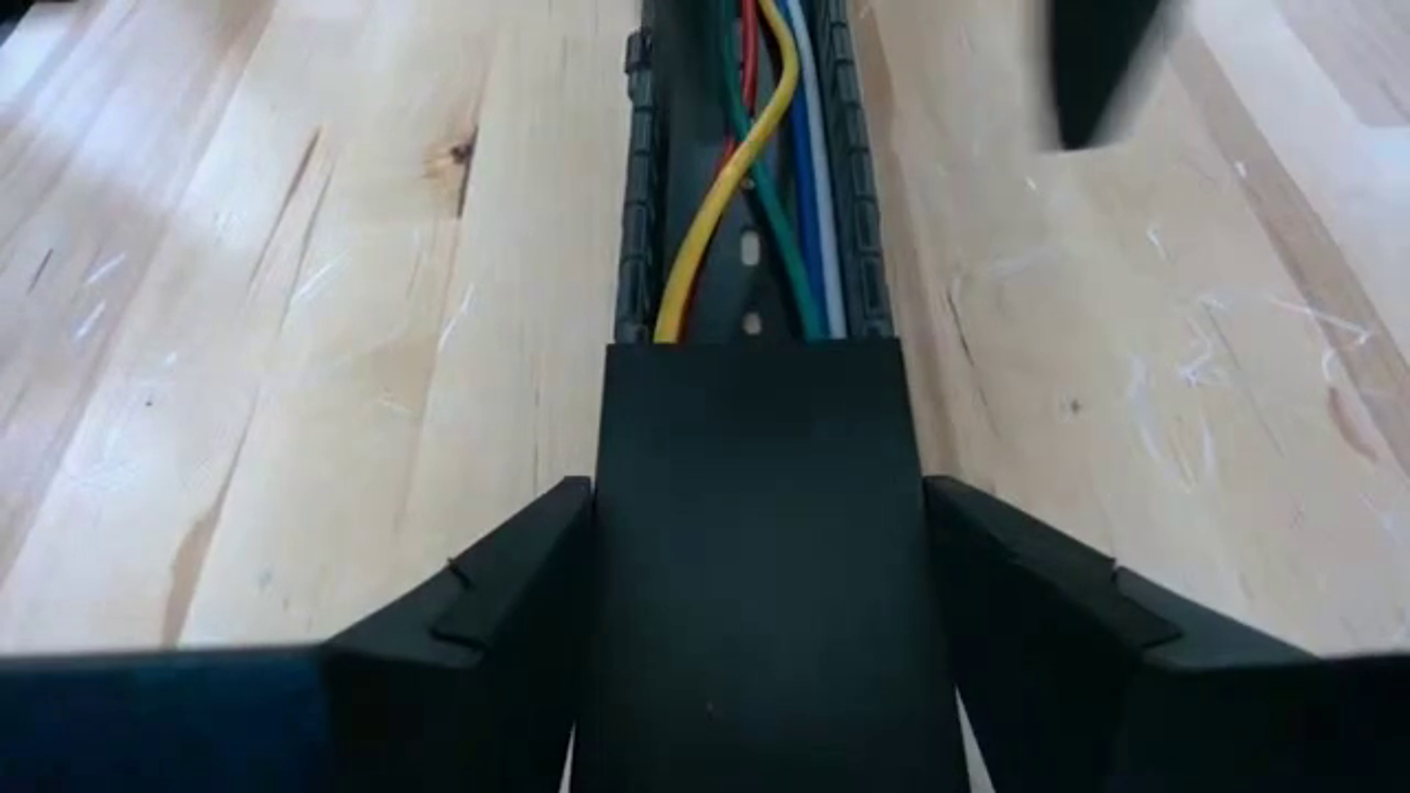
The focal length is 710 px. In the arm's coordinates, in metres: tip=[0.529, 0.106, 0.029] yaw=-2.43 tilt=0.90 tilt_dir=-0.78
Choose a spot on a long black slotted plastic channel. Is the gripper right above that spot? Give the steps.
Long black slotted plastic channel: at (640, 199)
Where the gripper would land: (771, 515)
Error right in the picture ≈ -0.023 m
Error up in the picture ≈ 0.065 m
Picture right, in the arm's axes = (cos(yaw), sin(yaw)) = (cos(-2.43), sin(-2.43)) = (-0.757, -0.653)
Picture up, in the arm's axes = (-sin(yaw), cos(yaw)) = (0.653, -0.757)
Move = error right * picture right + error up * picture up = -0.023 * (-0.757, -0.653) + 0.065 * (0.653, -0.757) = (0.060, -0.034) m
Target = tip + move = (0.529, 0.106) + (0.060, -0.034) = (0.589, 0.072) m
Length of the move = sqrt(0.060^2 + (-0.034)^2) = 0.069 m
Lined up (within 0.02 m)? 0.069 >= 0.02, so no
